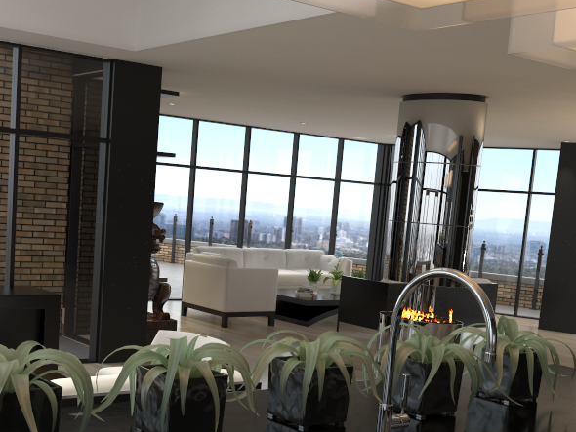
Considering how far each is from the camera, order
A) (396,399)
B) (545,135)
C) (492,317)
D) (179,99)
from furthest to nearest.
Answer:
(545,135), (179,99), (396,399), (492,317)

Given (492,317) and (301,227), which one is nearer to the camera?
(492,317)

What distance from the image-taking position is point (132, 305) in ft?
26.1

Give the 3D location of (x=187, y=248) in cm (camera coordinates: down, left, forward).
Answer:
(49, 152, 1311)

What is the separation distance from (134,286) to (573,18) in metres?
6.11

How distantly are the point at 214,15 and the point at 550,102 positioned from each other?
3952 mm

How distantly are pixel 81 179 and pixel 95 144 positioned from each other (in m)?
0.34

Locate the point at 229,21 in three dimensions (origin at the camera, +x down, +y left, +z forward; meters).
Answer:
(-1.34, 0.41, 6.18)

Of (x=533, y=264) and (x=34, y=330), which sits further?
(x=533, y=264)

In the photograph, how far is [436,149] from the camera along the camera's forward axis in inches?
337

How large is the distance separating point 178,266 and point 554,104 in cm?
621

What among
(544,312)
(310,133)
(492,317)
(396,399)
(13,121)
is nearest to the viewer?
(492,317)

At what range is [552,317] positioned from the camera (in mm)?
12964

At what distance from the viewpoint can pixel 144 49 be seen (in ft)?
23.3

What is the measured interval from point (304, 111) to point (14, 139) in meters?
4.65

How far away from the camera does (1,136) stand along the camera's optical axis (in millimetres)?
7179

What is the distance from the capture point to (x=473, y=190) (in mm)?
8573

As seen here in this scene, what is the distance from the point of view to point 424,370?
2.21 meters

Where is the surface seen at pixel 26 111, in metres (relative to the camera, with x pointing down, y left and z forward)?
(-0.89, 2.21, 7.31)

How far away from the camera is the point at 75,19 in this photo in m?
6.87

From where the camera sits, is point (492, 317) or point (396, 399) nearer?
point (492, 317)

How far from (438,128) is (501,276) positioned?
22.0 ft

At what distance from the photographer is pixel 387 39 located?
20.0 ft
